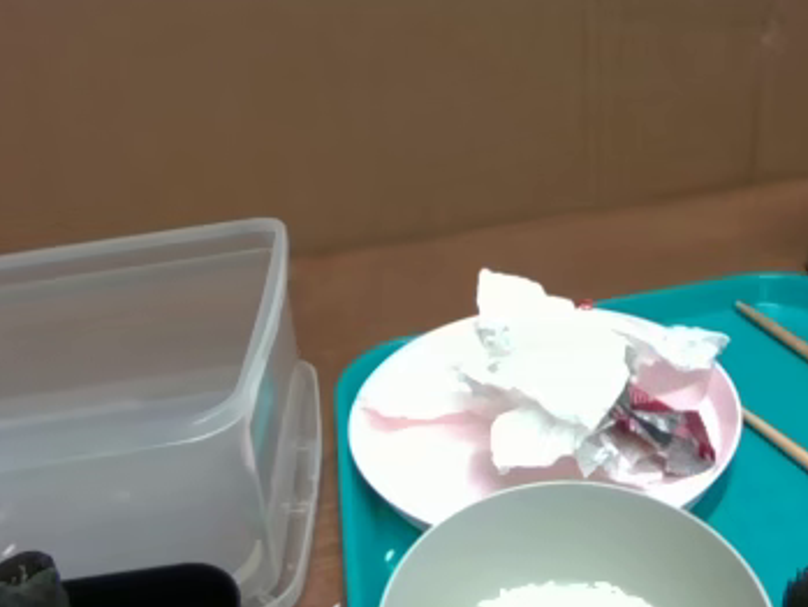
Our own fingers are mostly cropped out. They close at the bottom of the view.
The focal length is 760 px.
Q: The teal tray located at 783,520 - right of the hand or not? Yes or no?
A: yes
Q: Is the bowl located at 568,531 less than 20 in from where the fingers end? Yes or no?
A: yes
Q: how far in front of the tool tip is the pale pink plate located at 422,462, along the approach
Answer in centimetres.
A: 22.9 cm from the fingertips.
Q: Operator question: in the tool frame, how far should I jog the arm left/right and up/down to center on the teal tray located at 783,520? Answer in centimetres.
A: The in-plane displacement from the gripper axis to the teal tray located at 783,520 amounts to 14.8 cm right and 13.5 cm down.
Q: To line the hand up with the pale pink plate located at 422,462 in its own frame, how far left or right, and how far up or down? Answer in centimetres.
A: It's 0.2 cm left and 14.6 cm down in the gripper's frame.
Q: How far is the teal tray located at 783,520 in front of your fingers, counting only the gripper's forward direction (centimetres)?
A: 17.3 cm ahead.
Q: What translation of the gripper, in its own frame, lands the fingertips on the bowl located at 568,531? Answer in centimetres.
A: Measured from the fingertips in gripper coordinates, the bowl located at 568,531 lies 5.2 cm right, 11.7 cm down and 14.6 cm forward.
